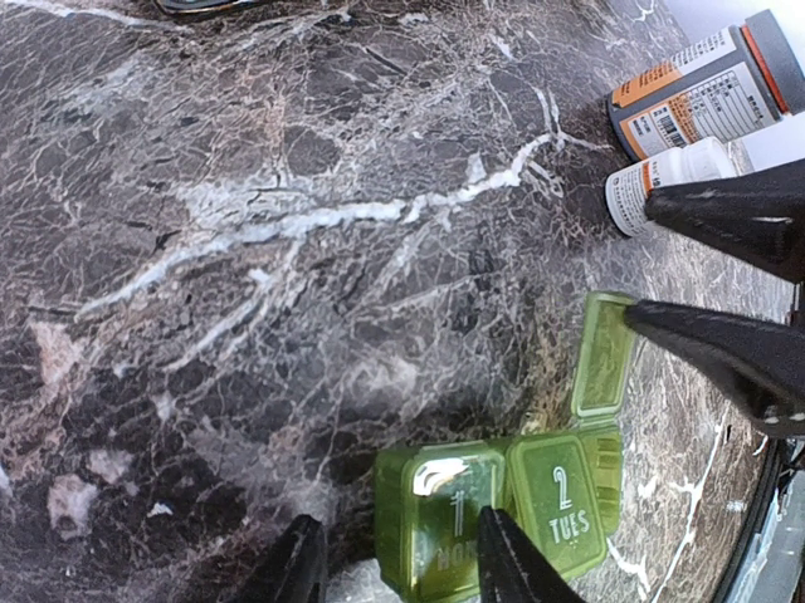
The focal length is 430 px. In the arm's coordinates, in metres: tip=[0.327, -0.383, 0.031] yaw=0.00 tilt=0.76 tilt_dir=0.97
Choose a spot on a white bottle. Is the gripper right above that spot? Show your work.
White bottle: at (699, 162)
Going straight down, the gripper lands at: (402, 531)
Error right in the image ~ 0.118 m
Error up in the image ~ 0.115 m
Image right, in the arm's axes = (cos(yaw), sin(yaw)) = (cos(0.00), sin(0.00)) = (1.000, 0.000)
Image up, in the arm's axes = (-sin(yaw), cos(yaw)) = (0.000, 1.000)
Move = error right * image right + error up * image up = 0.118 * (1.000, 0.000) + 0.115 * (0.000, 1.000) = (0.118, 0.115) m
New position = tip + move = (0.327, -0.383) + (0.118, 0.115) = (0.445, -0.268) m
Distance to move = sqrt(0.118**2 + 0.115**2) = 0.165 m
Lined up (within 0.02 m)? 0.165 >= 0.02, so no
